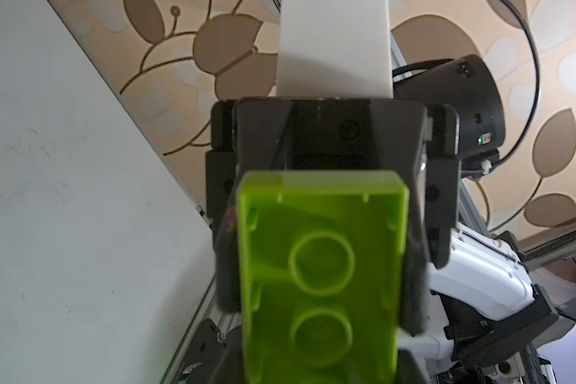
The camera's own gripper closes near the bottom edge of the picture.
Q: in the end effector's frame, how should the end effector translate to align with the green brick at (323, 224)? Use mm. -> Move 1 millimetre right and 41 millimetres up.
